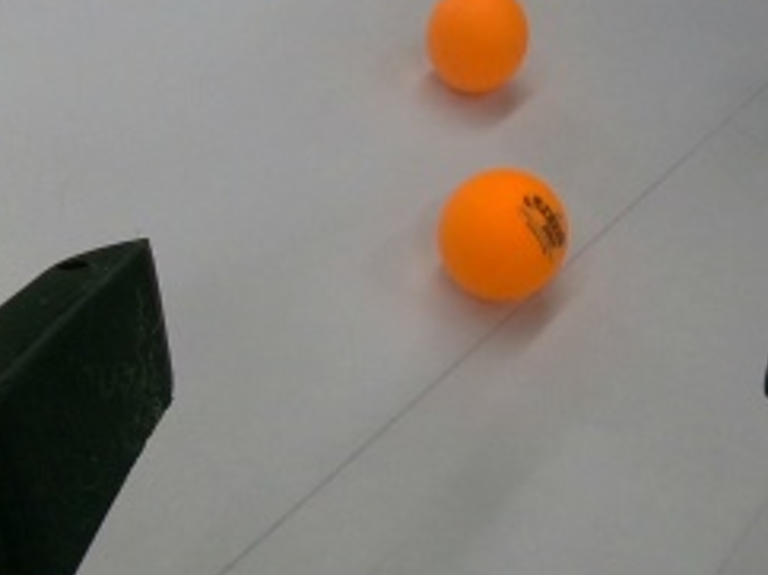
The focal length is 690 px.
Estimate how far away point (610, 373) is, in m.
0.21
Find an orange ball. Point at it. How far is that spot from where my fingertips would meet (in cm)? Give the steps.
Where the fingertips would meet: pixel (455, 303), depth ≈ 10.8 cm
Orange ball: pixel (477, 23), depth ≈ 25.3 cm
Ahead = object depth - fingertip depth = 25.3 - 10.8 = 14.5 cm
Right of the fingertips ≈ 1.5 cm
Down from the fingertips ≈ -11.0 cm
Straight-line distance = √(ahead² + right² + down²) = √(14.5² + 1.5² + (-11.0)²) = 18.3 cm
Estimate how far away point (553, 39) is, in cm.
31.1
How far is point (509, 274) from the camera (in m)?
0.20
